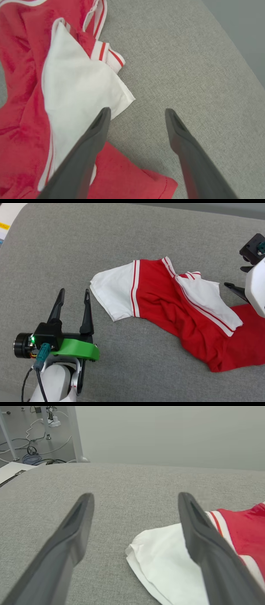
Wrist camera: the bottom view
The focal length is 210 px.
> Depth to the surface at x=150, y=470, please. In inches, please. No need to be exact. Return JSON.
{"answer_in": 16}
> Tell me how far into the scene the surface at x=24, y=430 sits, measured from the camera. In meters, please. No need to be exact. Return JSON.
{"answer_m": 1.69}
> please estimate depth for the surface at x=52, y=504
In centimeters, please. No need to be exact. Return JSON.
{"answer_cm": 32}
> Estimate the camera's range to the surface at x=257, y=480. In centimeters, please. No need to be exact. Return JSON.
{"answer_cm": 36}
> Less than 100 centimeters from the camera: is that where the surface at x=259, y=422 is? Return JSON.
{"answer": true}
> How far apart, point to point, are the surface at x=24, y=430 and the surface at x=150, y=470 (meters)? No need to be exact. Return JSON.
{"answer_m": 1.70}
